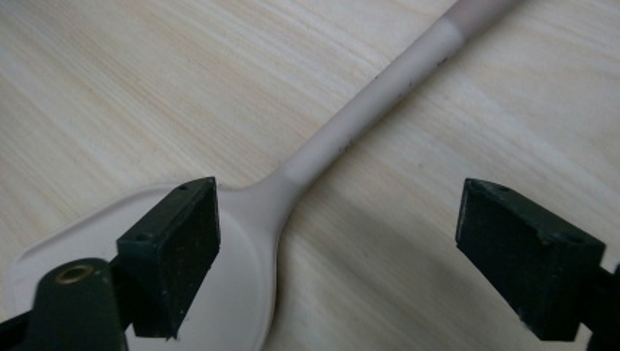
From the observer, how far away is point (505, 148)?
4.95 inches

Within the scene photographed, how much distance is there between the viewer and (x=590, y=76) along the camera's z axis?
123 mm

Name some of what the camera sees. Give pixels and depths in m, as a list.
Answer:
- spatula (320,146): 0.140 m

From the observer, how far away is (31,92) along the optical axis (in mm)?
179

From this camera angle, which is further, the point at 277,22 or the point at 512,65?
the point at 277,22

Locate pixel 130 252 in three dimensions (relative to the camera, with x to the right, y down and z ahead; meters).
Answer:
(-0.036, 0.015, 0.063)

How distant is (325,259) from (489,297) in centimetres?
6.5

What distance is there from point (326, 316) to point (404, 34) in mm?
126

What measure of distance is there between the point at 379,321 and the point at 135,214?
4.85 inches

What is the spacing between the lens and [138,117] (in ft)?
0.532

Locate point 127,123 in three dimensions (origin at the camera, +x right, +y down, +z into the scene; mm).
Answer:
(-94, -27, 163)

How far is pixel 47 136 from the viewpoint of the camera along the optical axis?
0.173 m

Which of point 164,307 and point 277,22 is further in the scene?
point 277,22

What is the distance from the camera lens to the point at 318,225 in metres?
0.137

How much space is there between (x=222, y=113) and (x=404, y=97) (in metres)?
0.084

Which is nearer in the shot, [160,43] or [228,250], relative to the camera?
[228,250]

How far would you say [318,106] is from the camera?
0.144 meters

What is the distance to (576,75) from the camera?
0.405 ft
